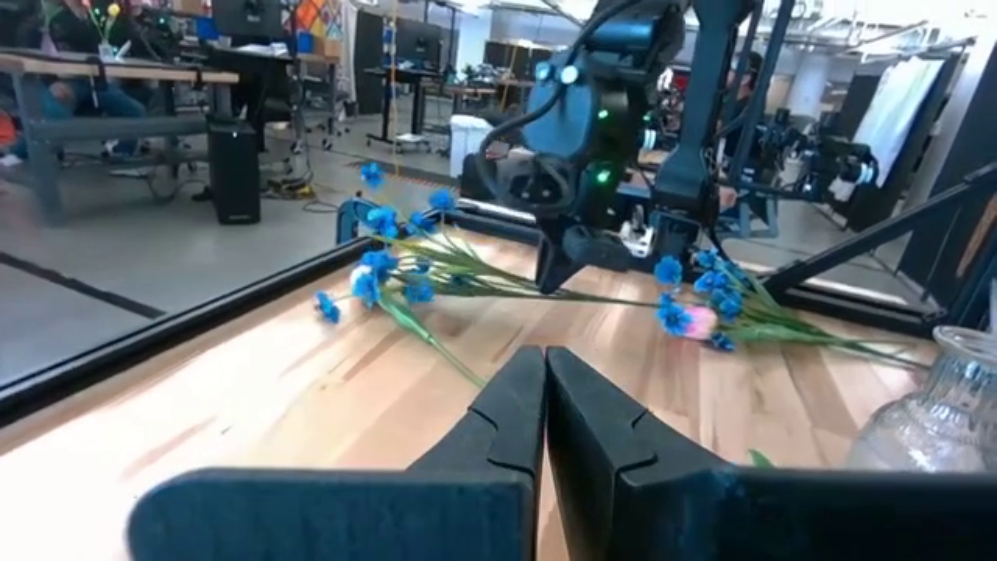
In this image, how far are the gripper's fingertips from the vase at [929, 433] (centimeters)? Leave out the unit.

30.1

